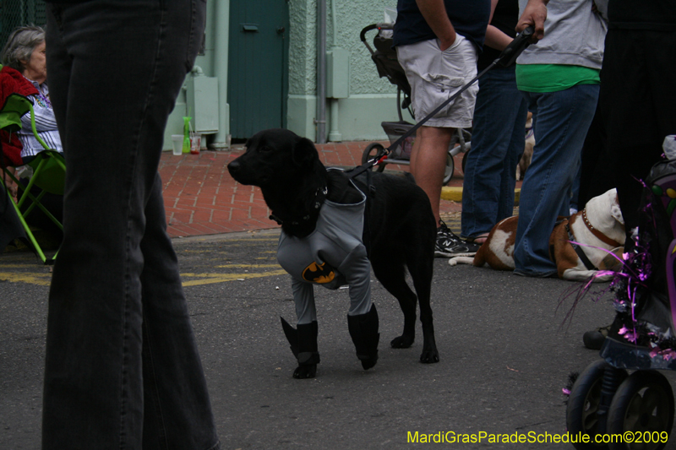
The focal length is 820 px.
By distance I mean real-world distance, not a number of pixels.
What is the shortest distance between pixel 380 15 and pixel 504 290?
8288 millimetres

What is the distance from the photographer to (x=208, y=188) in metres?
8.35

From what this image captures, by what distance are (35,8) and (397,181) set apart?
7.47m

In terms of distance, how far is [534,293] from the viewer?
4535mm

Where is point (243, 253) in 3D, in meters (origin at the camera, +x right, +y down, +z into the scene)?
(-0.68, 0.21, 5.86)

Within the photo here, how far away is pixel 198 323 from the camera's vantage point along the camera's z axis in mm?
3900

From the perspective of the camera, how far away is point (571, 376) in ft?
7.38

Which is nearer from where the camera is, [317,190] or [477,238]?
[317,190]

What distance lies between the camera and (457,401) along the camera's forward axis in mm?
2820

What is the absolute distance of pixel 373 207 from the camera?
10.6ft

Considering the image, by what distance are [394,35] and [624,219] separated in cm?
283

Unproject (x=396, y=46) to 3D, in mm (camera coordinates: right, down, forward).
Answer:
(392, -1196, 5445)

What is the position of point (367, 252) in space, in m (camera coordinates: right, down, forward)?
(0.11, 0.10, 3.12)

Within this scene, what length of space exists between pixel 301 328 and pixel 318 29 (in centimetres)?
895

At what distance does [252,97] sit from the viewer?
455 inches

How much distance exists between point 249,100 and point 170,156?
5.74ft

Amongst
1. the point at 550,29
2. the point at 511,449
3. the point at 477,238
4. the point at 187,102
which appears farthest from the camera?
the point at 187,102

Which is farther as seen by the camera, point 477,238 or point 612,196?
point 477,238

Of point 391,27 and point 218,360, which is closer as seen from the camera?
point 218,360

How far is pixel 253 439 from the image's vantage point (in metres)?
2.48

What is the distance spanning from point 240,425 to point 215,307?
1.66m

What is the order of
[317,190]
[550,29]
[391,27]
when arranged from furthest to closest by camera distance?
1. [391,27]
2. [550,29]
3. [317,190]

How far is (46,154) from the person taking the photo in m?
5.32
